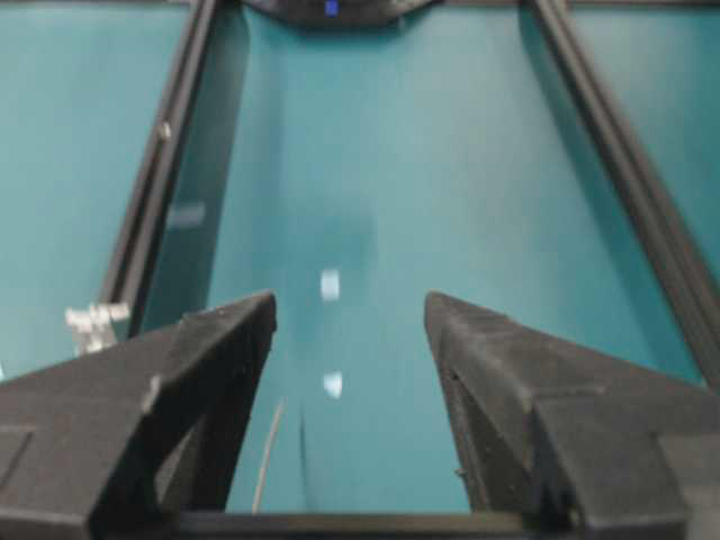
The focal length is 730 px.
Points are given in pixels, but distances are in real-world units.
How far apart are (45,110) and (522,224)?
37.2 cm

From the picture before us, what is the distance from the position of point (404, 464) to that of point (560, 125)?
0.314 metres

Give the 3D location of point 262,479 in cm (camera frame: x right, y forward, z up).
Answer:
(-4.4, 34.2, -9.3)

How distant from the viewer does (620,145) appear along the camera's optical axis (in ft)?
1.644

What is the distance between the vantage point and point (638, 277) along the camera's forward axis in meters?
0.437

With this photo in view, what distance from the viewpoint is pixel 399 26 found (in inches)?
25.83

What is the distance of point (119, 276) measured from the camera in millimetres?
393

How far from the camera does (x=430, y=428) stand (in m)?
0.363

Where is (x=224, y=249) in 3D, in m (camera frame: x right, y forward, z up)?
(-0.082, 0.456, 0.020)

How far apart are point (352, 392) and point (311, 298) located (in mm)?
71

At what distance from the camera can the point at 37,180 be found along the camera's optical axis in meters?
0.505

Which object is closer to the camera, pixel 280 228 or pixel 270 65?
pixel 280 228

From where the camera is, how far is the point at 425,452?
35.3cm

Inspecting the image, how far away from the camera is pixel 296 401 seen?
0.375m

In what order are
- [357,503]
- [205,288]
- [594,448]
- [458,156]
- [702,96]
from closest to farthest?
[594,448] → [357,503] → [205,288] → [458,156] → [702,96]

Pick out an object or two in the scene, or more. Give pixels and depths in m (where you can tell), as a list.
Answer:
- wire [264, 460]
- fitting [95, 321]: 0.333 m

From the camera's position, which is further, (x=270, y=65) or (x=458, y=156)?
(x=270, y=65)

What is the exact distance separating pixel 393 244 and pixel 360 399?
0.119 meters
